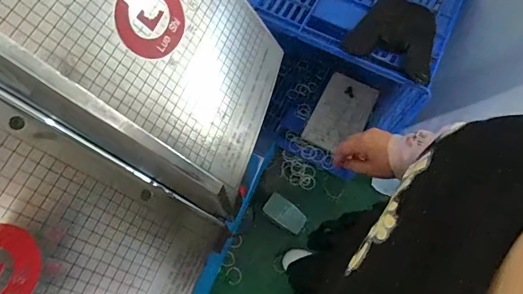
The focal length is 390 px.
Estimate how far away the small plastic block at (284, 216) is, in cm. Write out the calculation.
Edges: (266, 201), (303, 227)
True span ≈ 15.1 cm
Apparent span = √((303 - 266)² + (227 - 201)²) = 45 px
Depth = focal length × true span / apparent span = 390 × 15.1 / 45 = 130.9 cm
